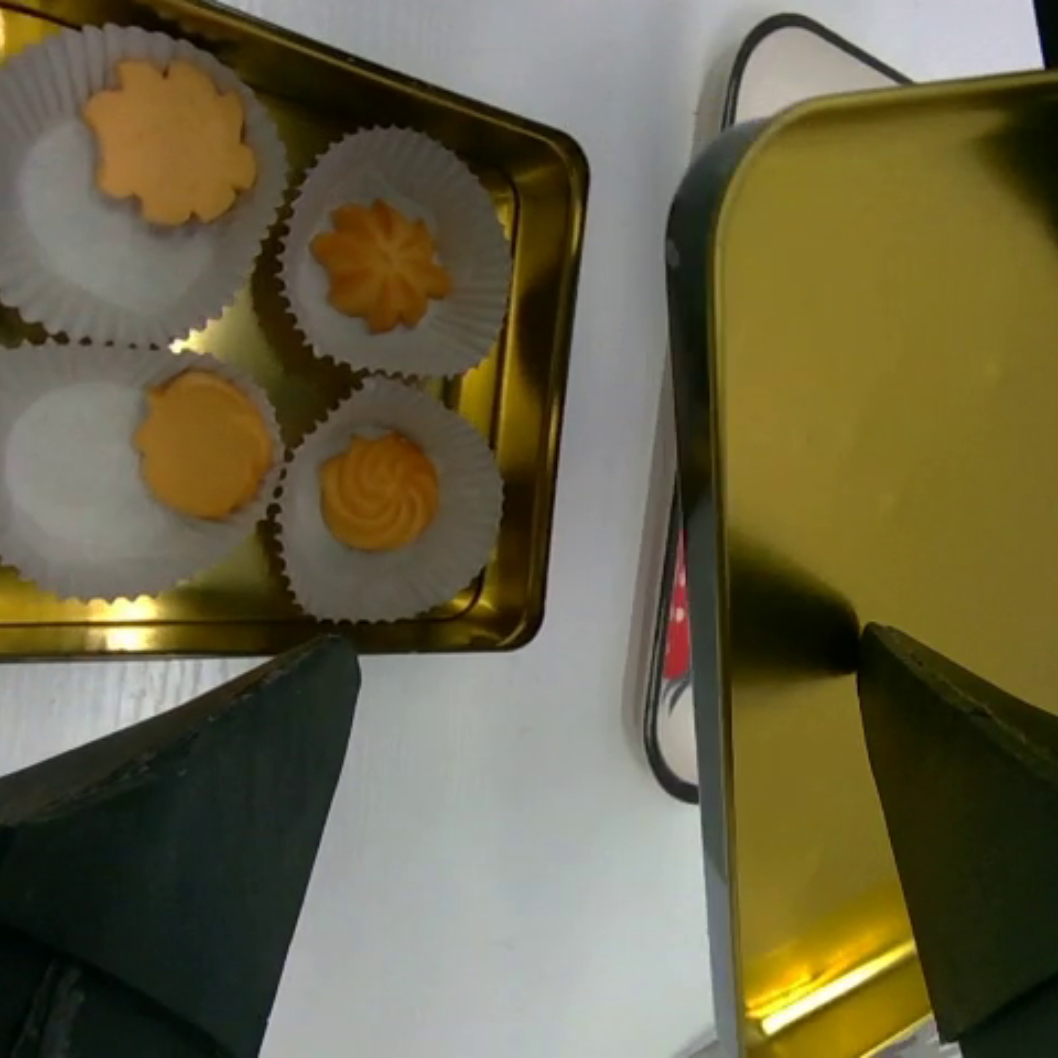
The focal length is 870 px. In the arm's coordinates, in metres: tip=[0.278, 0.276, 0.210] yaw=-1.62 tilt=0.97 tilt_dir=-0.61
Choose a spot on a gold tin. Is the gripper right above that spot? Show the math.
Gold tin: at (926, 450)
Where the gripper would land: (604, 648)
Offset right in the picture ≈ 0.037 m
Offset up in the picture ≈ 0.033 m
Picture right, in the arm's axes = (cos(yaw), sin(yaw)) = (cos(-1.62), sin(-1.62)) = (-0.049, -0.999)
Picture up, in the arm's axes = (-sin(yaw), cos(yaw)) = (0.999, -0.049)
Move = offset right × picture right + offset up × picture up = 0.037 × (-0.049, -0.999) + 0.033 × (0.999, -0.049) = (0.031, -0.039) m
New position = tip + move = (0.278, 0.276) + (0.031, -0.039) = (0.309, 0.237) m
Length of the move = √(0.031² + (-0.039)²) = 0.050 m
Lined up (within 0.02 m)? 0.050 ≥ 0.02, so no
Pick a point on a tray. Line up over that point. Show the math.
Tray: at (318, 93)
Where the gripper would land: (604, 648)
Offset right in the picture ≈ 0.005 m (measured in the arm's xy plane; from this camera angle, the point appears left of the landing spot)
Offset up in the picture ≈ 0.139 m
Picture right, in the arm's axes = (cos(yaw), sin(yaw)) = (cos(-1.62), sin(-1.62)) = (-0.049, -0.999)
Picture up, in the arm's axes = (-sin(yaw), cos(yaw)) = (0.999, -0.049)
Move = offset right × picture right + offset up × picture up = 0.005 × (-0.049, -0.999) + 0.139 × (0.999, -0.049) = (0.139, -0.012) m
New position = tip + move = (0.278, 0.276) + (0.139, -0.012) = (0.417, 0.264) m
Length of the move = √(0.139² + (-0.012)²) = 0.140 m
Already lined up (within 0.02 m)? 0.140 ≥ 0.02, so no
